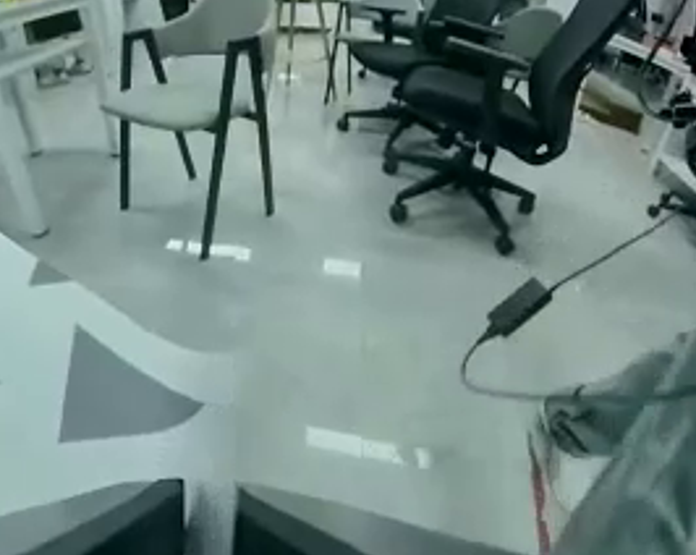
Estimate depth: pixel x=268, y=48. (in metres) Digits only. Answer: 1.026
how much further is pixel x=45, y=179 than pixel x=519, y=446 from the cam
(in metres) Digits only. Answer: 0.490
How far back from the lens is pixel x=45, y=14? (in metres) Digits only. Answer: 0.911
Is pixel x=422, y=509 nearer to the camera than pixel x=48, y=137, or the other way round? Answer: pixel x=422, y=509
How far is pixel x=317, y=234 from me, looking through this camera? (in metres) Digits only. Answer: 1.337
